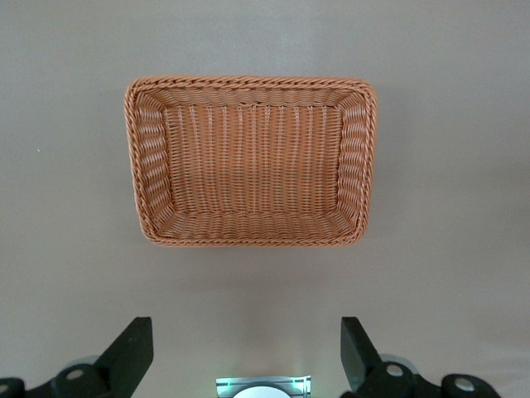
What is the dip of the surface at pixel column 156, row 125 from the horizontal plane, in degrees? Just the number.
62
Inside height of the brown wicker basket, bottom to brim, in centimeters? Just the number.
5.9
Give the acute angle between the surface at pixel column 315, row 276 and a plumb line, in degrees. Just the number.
90
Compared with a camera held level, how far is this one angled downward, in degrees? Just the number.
74
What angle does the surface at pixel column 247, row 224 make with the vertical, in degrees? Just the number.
20
